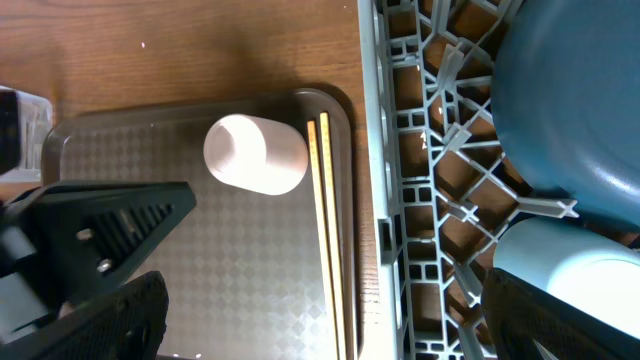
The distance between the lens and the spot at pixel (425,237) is 11 inches.
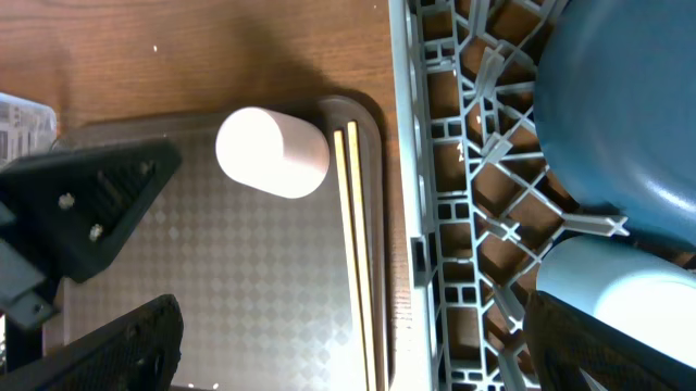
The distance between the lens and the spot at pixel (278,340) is 13 inches.
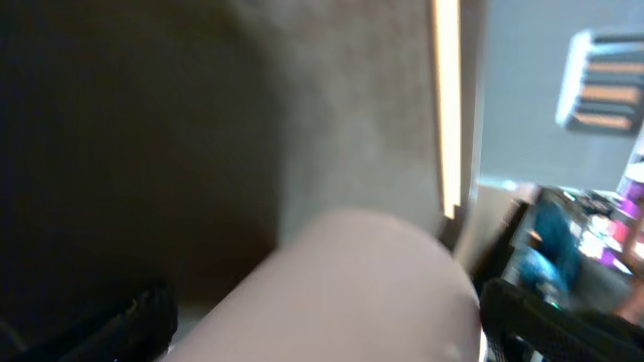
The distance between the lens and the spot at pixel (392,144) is 7 inches.
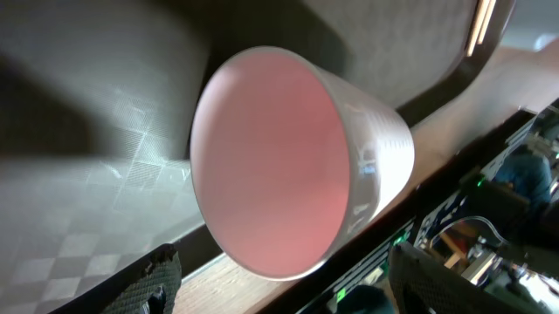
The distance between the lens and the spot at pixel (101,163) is 4 inches.
